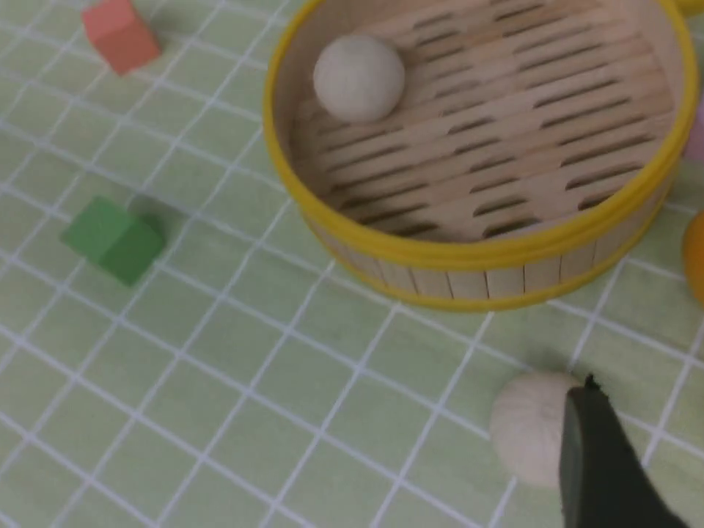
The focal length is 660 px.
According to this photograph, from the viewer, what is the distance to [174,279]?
15.98 inches

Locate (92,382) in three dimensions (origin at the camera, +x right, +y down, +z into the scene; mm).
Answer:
(-146, 67, 388)

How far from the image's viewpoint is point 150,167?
1.476 ft

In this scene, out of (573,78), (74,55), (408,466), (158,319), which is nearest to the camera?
(408,466)

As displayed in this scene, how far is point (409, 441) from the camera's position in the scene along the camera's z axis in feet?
1.077

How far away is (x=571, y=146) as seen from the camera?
344 millimetres

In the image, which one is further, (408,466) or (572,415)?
(408,466)

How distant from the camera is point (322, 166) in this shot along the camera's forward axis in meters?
0.381

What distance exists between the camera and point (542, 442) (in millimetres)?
281

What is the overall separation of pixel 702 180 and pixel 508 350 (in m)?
0.142

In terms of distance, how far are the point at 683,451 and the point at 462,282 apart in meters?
0.127

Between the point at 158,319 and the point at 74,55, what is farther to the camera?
the point at 74,55

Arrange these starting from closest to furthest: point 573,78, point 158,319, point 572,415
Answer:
point 572,415, point 573,78, point 158,319

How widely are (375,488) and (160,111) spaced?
0.298 m

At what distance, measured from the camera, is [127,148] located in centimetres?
46.3

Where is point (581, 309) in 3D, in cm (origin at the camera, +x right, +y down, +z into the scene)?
(11.9, 2.4, 33.6)

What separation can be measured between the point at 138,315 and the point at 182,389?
58mm

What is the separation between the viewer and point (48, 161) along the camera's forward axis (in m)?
0.476

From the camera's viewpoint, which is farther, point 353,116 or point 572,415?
point 353,116

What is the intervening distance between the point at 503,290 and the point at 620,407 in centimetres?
7.9

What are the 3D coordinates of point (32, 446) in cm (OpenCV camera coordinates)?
(-17.5, 10.0, 37.9)

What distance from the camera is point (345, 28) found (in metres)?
0.408

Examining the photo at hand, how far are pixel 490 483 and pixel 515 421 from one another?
0.136 feet
